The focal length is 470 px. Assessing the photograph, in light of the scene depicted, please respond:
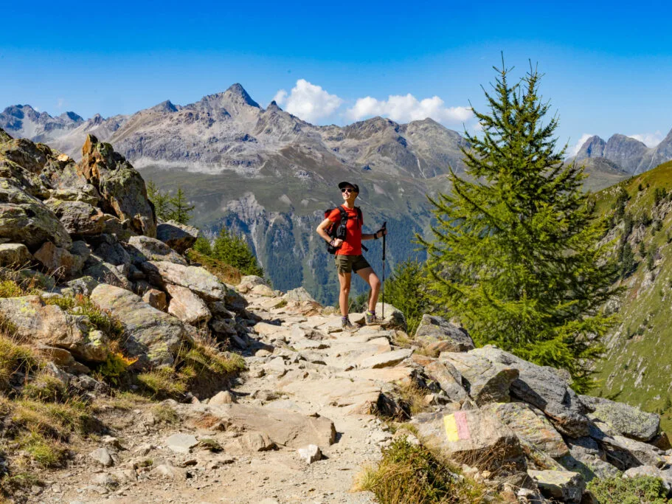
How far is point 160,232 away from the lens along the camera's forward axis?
87.9ft

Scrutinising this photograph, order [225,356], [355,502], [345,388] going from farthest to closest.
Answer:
[225,356] > [345,388] > [355,502]

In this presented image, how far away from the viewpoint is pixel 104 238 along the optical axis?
14.8 meters

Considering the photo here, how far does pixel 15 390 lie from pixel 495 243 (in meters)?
15.9

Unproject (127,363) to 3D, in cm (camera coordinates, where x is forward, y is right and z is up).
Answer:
(843, -372, -199)

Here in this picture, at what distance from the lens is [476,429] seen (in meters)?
7.37

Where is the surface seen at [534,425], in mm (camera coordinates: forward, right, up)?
(9701, 4139, -3615)

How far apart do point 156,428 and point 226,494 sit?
229cm

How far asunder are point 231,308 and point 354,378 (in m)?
7.87

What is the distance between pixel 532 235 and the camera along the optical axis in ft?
58.1

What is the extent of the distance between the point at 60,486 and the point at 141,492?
0.88 metres

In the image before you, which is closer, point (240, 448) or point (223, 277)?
point (240, 448)

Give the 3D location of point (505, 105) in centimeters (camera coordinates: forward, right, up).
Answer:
(2020, 736, 633)

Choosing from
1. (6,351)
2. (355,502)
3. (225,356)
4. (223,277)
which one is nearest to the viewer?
(355,502)

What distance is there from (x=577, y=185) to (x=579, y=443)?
11943 millimetres

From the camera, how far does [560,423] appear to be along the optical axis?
1066 centimetres

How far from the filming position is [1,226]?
10581 mm

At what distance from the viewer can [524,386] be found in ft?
36.5

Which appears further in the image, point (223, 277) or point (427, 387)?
point (223, 277)

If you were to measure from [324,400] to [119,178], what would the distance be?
1919cm

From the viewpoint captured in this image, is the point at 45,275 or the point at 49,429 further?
the point at 45,275

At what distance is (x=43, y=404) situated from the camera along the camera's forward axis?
6.48 meters

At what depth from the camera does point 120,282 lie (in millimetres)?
13028
